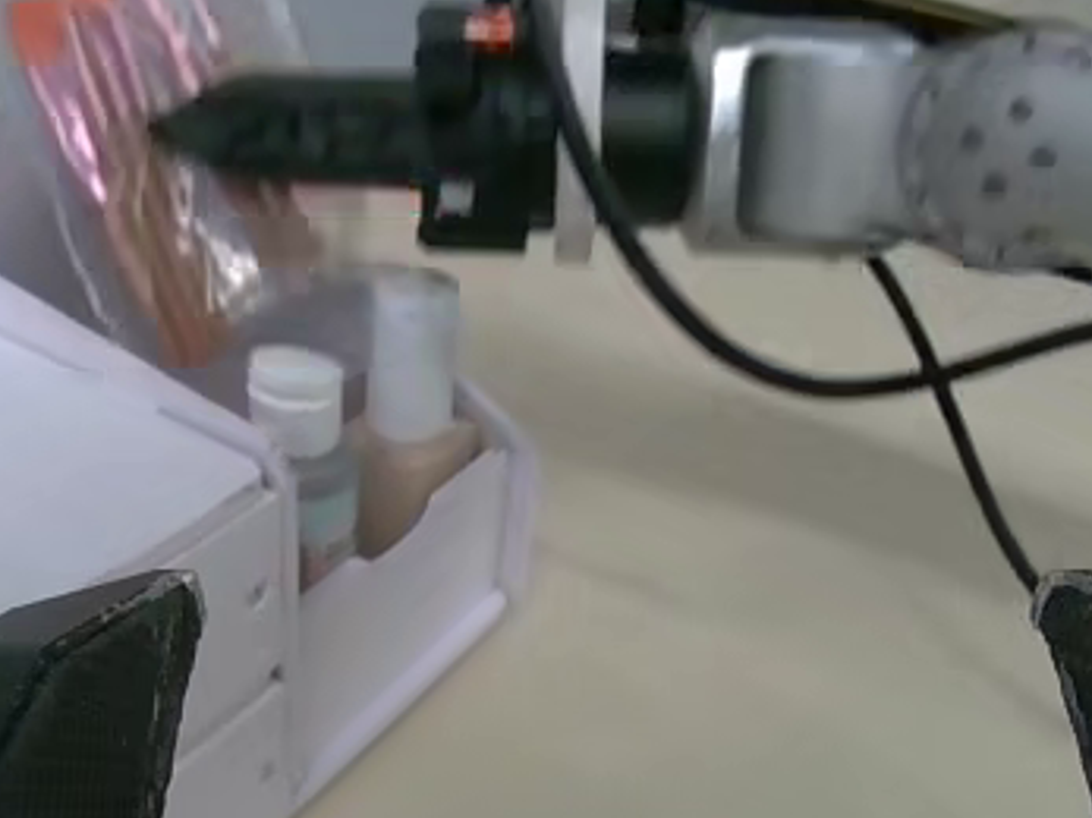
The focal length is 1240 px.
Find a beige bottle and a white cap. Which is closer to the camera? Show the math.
Beige bottle: pixel (423, 448), depth ≈ 35.3 cm
White cap: pixel (297, 385), depth ≈ 30.1 cm
Compare the depths: 30.1 < 35.3
Answer: white cap
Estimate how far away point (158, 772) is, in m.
0.090
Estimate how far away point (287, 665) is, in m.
0.286
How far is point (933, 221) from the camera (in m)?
0.306
